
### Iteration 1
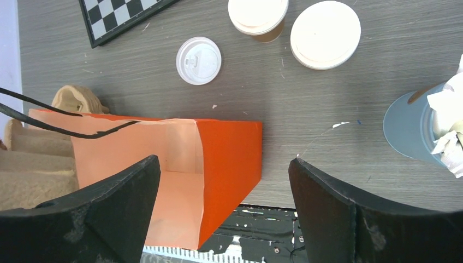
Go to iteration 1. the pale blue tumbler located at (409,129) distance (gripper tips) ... 25.7 cm.

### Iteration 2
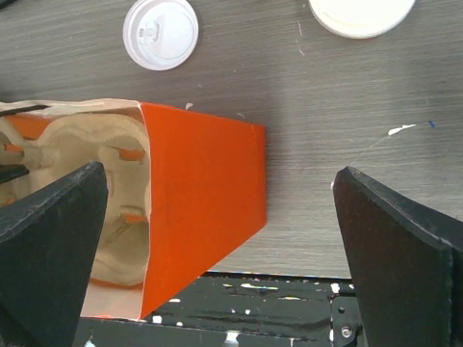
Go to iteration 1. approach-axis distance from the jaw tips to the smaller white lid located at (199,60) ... 33.4 cm.
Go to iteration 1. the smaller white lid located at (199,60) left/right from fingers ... Left by 5.5 cm.
